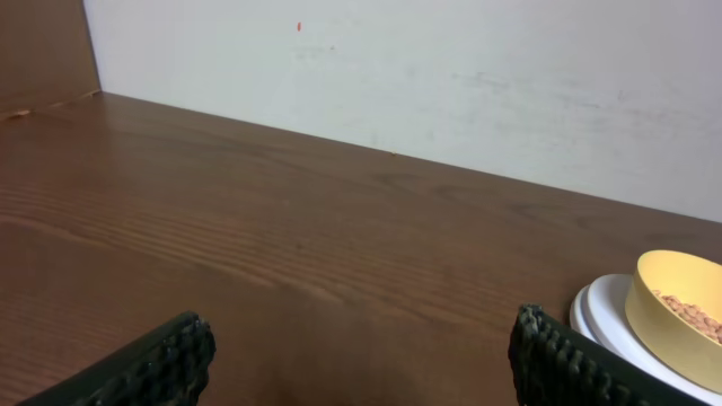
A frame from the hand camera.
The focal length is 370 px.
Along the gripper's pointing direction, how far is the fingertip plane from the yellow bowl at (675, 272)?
193 millimetres.

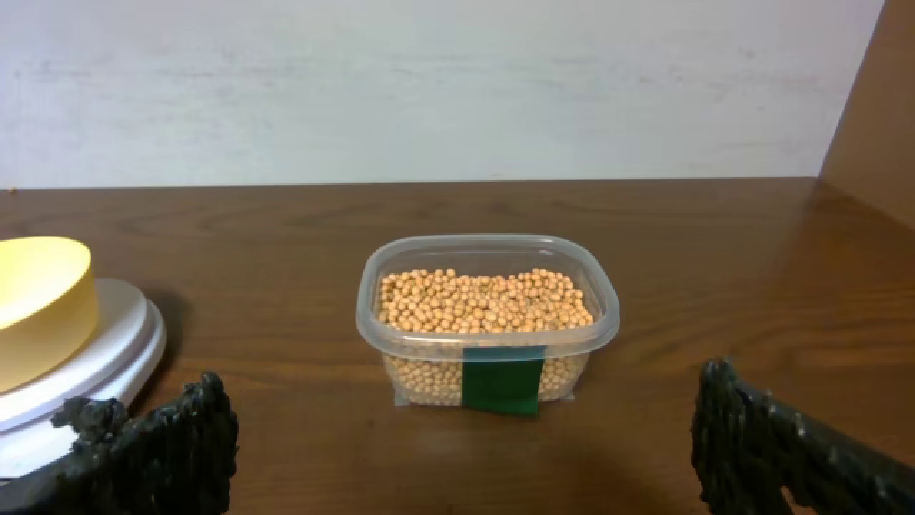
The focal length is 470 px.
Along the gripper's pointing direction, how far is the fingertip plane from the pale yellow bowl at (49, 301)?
149 millimetres.

